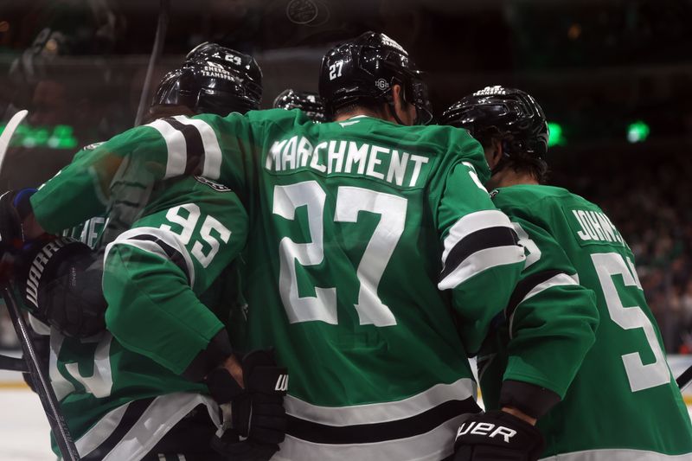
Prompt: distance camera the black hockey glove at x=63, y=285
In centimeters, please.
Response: approx. 247.6 cm

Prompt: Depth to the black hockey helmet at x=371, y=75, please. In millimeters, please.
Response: approx. 2806 mm

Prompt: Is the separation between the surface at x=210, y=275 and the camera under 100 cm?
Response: no

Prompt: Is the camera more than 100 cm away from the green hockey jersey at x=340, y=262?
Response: yes

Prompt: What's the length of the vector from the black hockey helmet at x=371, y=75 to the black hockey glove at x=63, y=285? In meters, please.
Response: approx. 0.874 m

